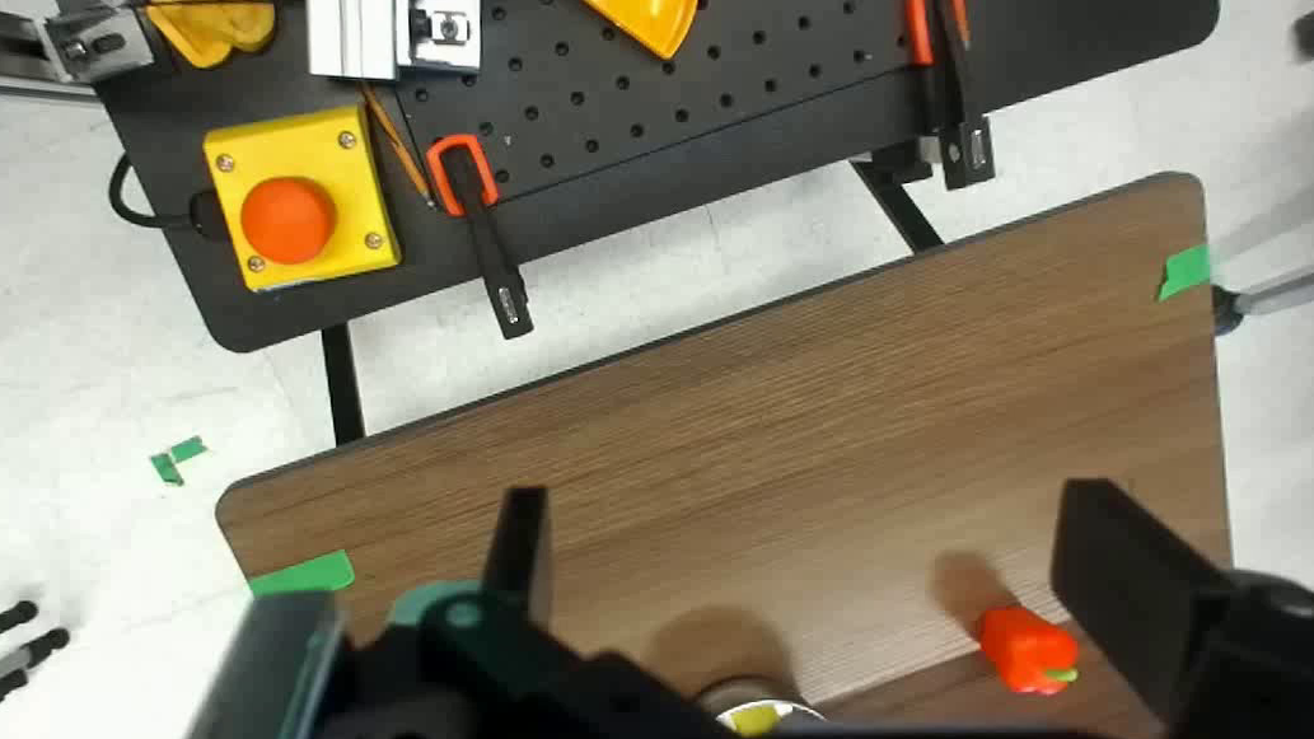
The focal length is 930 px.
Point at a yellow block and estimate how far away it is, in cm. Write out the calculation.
Pixel: (309, 145)
Edge pixels: (286, 119), (316, 280)
Apparent size = sqrt((316 - 286)^2 + (280 - 119)^2) = 164 px
Actual size ≈ 7.4 cm
Depth = focal length * actual size / apparent size = 930 * 7.4 / 164 = 42.0 cm
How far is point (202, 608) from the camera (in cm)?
127.7
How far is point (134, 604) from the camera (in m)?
1.26
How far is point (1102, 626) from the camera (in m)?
0.15
